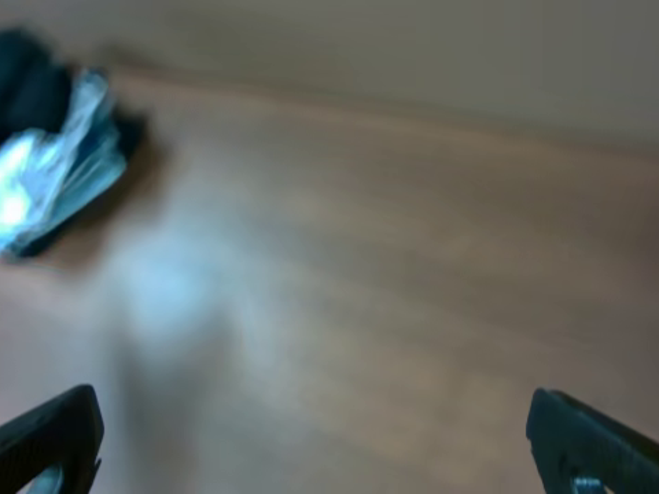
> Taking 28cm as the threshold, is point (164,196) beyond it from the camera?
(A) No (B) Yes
B
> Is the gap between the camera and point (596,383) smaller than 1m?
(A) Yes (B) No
A
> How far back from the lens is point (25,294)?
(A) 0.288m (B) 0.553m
B
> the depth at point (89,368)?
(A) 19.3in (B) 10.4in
A
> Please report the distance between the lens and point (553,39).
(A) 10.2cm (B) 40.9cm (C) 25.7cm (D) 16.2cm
B
